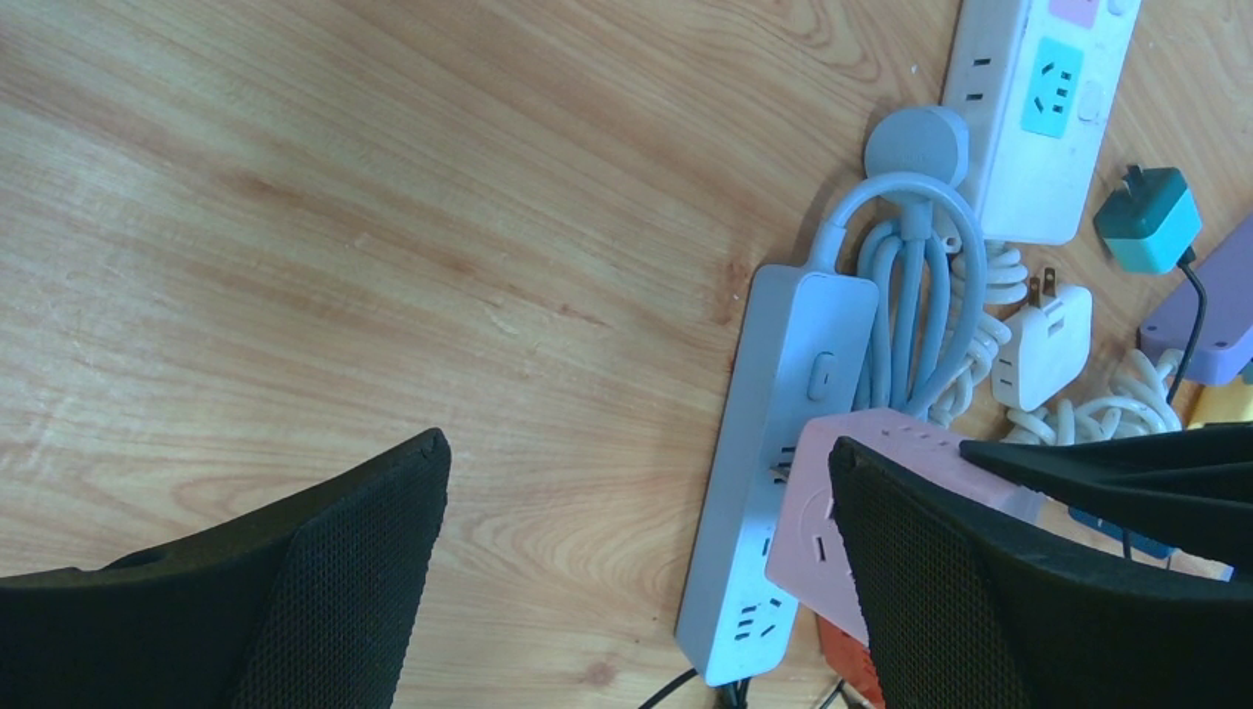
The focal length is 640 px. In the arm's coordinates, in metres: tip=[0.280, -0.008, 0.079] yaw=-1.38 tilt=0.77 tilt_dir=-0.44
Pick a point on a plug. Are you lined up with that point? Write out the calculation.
Plug: at (1145, 220)
Spot straight below the gripper: (528, 364)
Offset right in the image ≈ 0.334 m
Offset up in the image ≈ 0.045 m
Image right, in the arm's axes = (cos(yaw), sin(yaw)) = (cos(-1.38), sin(-1.38)) = (0.190, -0.982)
Image up, in the arm's axes = (-sin(yaw), cos(yaw)) = (0.982, 0.190)
Move = offset right × image right + offset up × image up = 0.334 × (0.190, -0.982) + 0.045 × (0.982, 0.190) = (0.108, -0.319) m
Goal = tip + move = (0.280, -0.008) + (0.108, -0.319) = (0.388, -0.327) m
Distance to move = √(0.108² + (-0.319)²) = 0.337 m
Lined up (within 0.02 m)? 0.337 ≥ 0.02, so no
